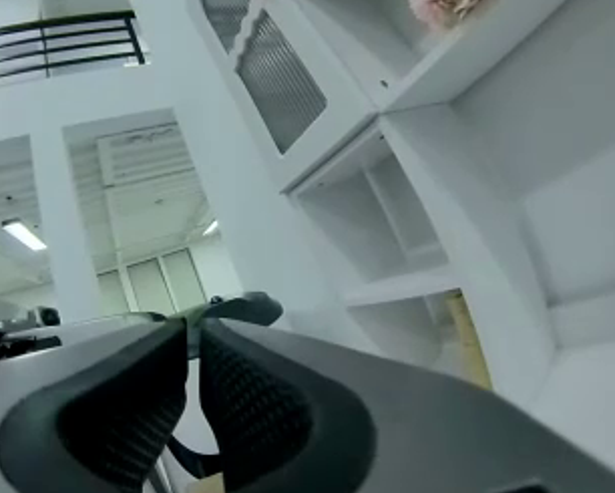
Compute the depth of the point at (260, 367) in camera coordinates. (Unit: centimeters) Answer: around 8.5 cm
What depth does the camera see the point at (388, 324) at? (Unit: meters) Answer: around 0.713 m
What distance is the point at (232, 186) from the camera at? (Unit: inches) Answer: around 62.7 in
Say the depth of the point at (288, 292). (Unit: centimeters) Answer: around 144.7 cm
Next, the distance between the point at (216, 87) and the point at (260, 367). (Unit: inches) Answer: around 61.0 in
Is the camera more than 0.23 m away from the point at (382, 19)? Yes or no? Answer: yes
